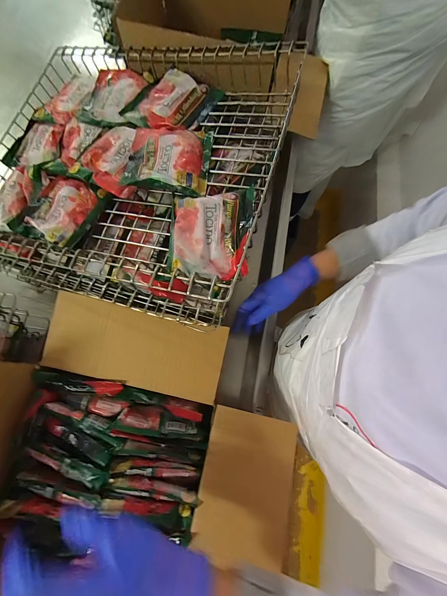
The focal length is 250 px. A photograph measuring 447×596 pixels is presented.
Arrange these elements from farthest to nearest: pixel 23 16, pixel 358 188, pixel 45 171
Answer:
pixel 358 188, pixel 23 16, pixel 45 171

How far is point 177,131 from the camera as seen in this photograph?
41.3cm

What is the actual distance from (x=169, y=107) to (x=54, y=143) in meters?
0.225

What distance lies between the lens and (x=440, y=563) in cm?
13.1

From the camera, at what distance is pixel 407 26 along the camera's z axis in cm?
51.8

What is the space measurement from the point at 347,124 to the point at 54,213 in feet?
2.553

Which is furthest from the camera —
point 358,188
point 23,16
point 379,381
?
point 358,188

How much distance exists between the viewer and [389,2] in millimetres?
498

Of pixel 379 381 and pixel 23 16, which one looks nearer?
pixel 379 381

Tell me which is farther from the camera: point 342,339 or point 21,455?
point 21,455

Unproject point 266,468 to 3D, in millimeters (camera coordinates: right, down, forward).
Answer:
(64, 255, 367)

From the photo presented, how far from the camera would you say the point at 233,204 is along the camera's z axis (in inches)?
13.87

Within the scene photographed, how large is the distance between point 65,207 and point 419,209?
1.815ft

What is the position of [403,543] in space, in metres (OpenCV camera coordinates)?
(0.110, 0.151, 0.151)

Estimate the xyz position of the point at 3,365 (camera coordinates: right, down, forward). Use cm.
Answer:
(-31.6, 9.7, 35.2)

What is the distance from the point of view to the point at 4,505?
1.163 feet

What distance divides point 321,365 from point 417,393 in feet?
0.332

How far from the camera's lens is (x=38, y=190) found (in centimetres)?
43.6

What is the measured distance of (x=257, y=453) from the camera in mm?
375

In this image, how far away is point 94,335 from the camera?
0.404 meters

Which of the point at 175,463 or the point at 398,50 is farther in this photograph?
the point at 398,50

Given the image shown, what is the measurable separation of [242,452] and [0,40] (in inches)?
51.60

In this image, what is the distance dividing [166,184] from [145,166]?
6.6cm
